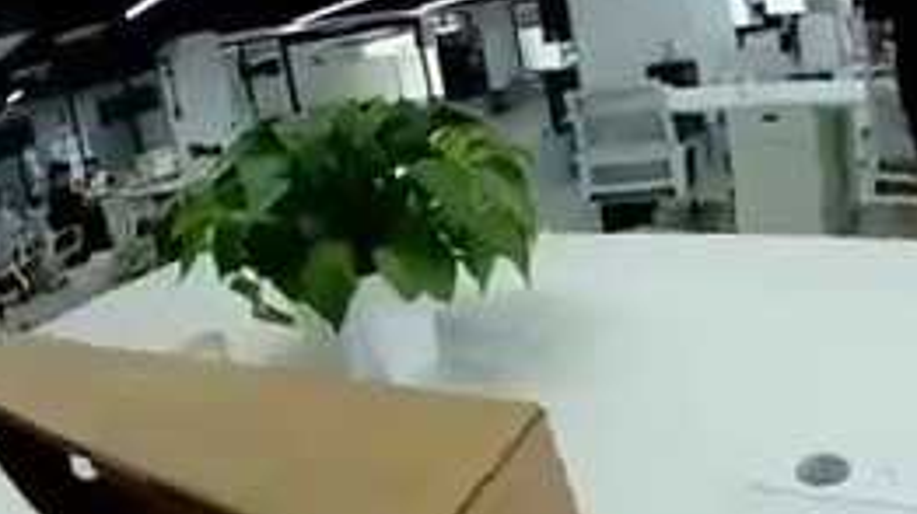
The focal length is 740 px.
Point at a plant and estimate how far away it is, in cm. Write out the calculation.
Position in the image: (407, 194)
Edges: (322, 106), (364, 273)
Size in pixels = √((364 - 322)² + (273 - 106)²) = 172 px
Physical size ≈ 15.9 cm
Distance = focal length × physical size / size in pixels = 740 × 15.9 / 172 = 68.4 cm
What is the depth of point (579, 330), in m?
0.827
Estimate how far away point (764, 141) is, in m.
2.923
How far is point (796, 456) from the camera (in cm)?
51.3
